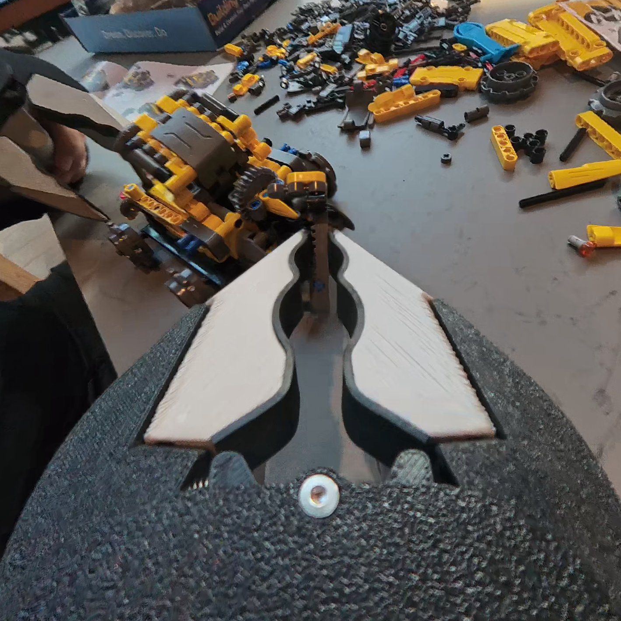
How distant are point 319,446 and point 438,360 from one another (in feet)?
0.349

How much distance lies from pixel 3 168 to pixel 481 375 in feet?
1.092

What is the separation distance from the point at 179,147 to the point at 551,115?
25.1 centimetres

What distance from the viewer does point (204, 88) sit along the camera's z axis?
0.397 metres

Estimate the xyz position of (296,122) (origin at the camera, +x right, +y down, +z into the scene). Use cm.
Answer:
(-1.2, -17.8, 31.2)

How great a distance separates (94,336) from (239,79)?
32.2 centimetres

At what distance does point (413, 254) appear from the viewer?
207mm

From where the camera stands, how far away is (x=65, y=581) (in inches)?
1.92

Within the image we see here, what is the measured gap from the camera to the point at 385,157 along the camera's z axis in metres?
0.256

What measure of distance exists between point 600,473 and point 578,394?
0.111m

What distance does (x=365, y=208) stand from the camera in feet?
0.771

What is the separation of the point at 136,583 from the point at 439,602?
3.7 centimetres

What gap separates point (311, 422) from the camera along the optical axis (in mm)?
177

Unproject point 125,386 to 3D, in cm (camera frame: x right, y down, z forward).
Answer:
(-3.7, 1.5, 7.6)

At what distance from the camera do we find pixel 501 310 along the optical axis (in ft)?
0.578

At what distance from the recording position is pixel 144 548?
0.051 metres

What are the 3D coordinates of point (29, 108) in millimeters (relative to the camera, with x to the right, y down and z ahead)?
(-227, -166, 277)

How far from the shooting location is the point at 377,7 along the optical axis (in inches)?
14.35
